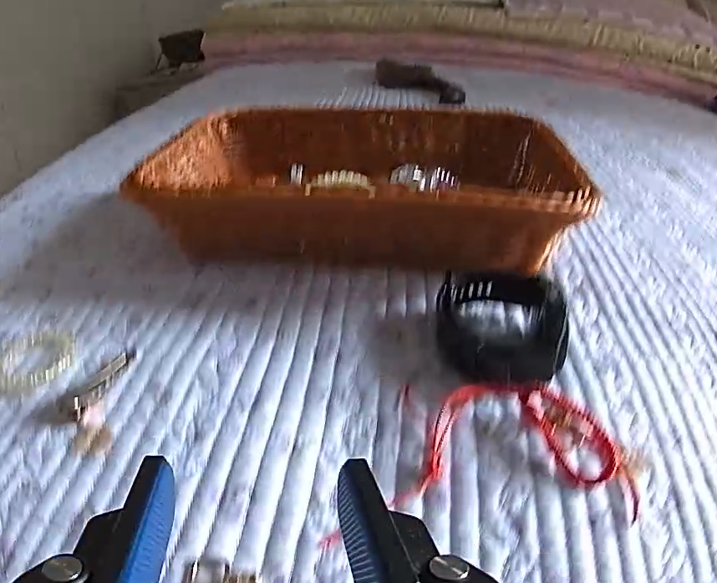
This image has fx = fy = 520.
Prompt: Guess how far point (580,121) is from the lens. Roughly is fine. Spell it out.
Response: Sixty-eight centimetres

Prompt: Which is at a greater distance from the camera, point (386,450) or point (514,521)?
Response: Point (386,450)

Prompt: Which is the closer of the two, point (185,293) or point (454,480)?
Response: Point (454,480)

Prompt: Is point (226,232) nearer the camera than point (44,384) is?
Response: No

